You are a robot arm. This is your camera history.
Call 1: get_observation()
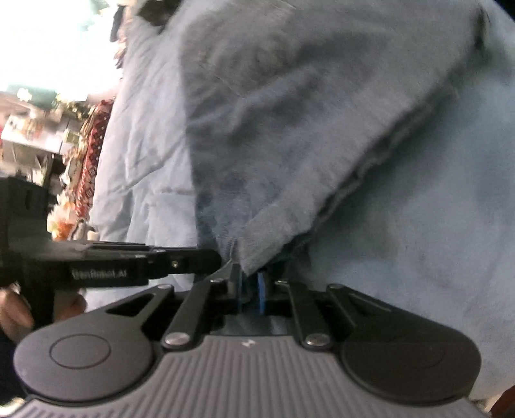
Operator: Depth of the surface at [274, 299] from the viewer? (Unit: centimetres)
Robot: 8.3 centimetres
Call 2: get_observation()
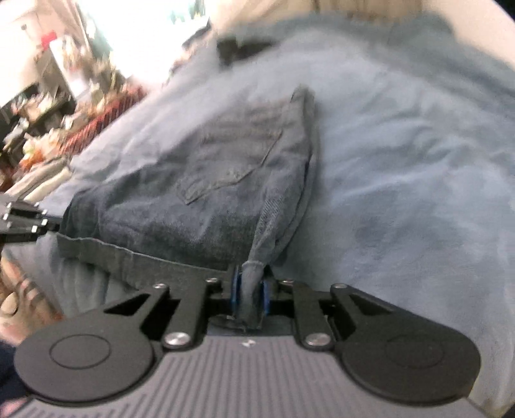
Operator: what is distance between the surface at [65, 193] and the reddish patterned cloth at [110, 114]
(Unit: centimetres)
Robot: 133.6 centimetres
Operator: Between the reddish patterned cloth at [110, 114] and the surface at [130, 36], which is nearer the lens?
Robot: the reddish patterned cloth at [110, 114]
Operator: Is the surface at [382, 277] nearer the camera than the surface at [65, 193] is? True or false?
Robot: true
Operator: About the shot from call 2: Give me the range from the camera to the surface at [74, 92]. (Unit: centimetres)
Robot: 232.8 centimetres
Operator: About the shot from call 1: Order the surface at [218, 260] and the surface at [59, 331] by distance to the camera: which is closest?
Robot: the surface at [59, 331]
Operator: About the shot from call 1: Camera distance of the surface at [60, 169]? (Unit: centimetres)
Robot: 218.3 centimetres
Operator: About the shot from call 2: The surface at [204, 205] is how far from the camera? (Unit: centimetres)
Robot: 18.7 centimetres
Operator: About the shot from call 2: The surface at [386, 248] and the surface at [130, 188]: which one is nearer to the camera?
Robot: the surface at [386, 248]
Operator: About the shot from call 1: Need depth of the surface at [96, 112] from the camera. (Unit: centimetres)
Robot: 125.7 centimetres
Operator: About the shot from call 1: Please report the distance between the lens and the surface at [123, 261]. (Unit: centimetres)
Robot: 13.1 centimetres
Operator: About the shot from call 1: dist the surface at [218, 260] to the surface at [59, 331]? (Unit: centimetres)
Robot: 11.7 centimetres
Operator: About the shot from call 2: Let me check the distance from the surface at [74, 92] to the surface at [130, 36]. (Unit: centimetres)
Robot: 112.5 centimetres
